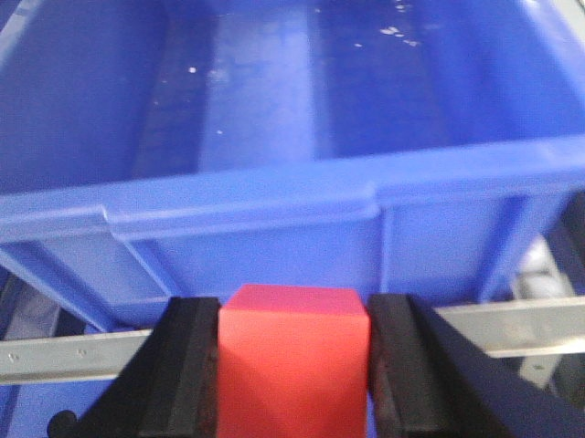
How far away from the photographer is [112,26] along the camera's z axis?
45.0 cm

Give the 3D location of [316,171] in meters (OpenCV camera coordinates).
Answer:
(0.011, -0.015, 0.206)

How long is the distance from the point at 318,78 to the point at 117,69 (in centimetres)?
21.0

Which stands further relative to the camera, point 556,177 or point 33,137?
point 33,137

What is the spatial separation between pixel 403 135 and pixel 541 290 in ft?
0.600

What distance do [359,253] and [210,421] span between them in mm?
197

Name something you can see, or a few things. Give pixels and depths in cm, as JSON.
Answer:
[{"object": "red block", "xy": [293, 352], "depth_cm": 9.4}, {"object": "steel rail", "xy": [65, 354], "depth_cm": 35.1}]

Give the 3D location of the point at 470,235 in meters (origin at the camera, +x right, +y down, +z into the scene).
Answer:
(0.100, 0.018, 0.258)

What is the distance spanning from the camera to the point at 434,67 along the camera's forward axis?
0.461 m

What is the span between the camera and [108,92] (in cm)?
42.3

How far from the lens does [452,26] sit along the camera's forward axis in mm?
394

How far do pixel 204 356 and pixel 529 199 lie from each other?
189 mm

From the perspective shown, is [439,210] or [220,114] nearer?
[439,210]

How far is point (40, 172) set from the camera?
0.315 m

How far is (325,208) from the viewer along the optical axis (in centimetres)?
20.1

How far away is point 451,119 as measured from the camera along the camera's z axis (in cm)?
41.9

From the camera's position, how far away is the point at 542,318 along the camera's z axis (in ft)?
1.026

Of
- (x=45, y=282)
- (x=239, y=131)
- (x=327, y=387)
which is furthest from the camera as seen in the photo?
(x=239, y=131)
